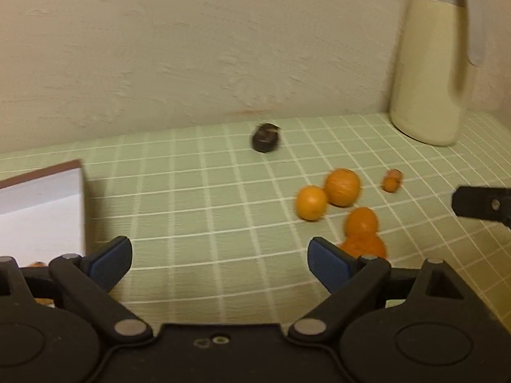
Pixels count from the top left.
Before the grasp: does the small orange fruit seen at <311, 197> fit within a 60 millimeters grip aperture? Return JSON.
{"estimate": true}
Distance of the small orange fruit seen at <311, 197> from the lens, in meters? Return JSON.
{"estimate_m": 0.270}
